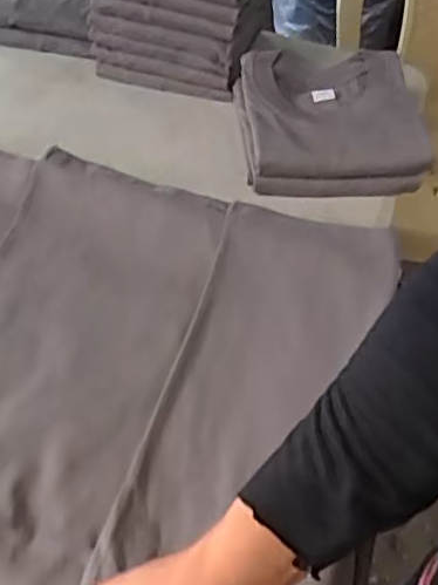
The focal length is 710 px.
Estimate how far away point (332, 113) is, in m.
0.81
